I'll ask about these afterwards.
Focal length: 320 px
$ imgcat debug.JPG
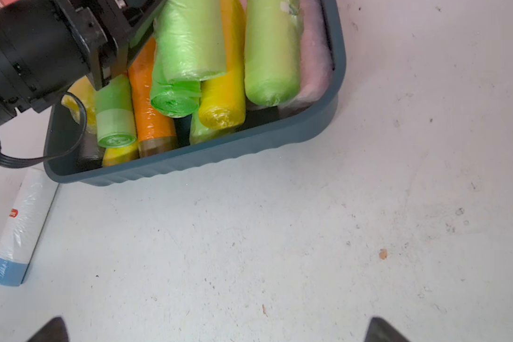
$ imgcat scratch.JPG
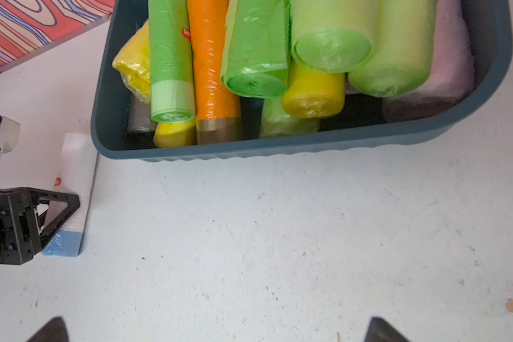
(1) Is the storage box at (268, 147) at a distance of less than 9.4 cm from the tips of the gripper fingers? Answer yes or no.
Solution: no
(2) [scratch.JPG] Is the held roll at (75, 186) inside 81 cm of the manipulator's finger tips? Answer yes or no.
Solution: yes
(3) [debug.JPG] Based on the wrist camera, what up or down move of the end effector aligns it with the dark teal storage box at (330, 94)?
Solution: up by 1.8 cm
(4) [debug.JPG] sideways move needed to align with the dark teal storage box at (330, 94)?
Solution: right by 8.8 cm
